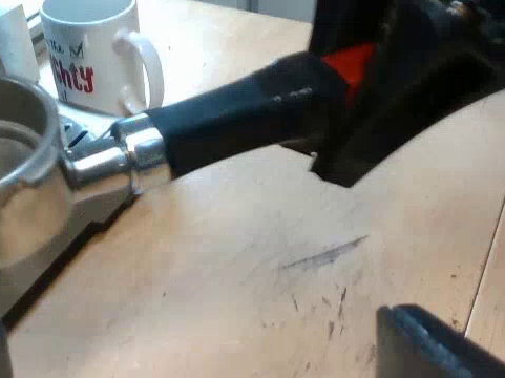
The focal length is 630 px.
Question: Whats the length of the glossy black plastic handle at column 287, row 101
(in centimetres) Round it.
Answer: close to 7 cm

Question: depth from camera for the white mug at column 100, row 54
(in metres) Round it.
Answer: It's roughly 0.52 m from the lens.

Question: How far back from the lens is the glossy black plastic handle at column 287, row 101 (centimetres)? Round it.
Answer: Looks like 23 cm.

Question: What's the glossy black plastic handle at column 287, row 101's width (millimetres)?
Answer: Looks like 25 mm.

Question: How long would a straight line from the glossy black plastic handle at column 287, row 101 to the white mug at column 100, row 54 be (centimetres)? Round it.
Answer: The distance is about 32 cm.

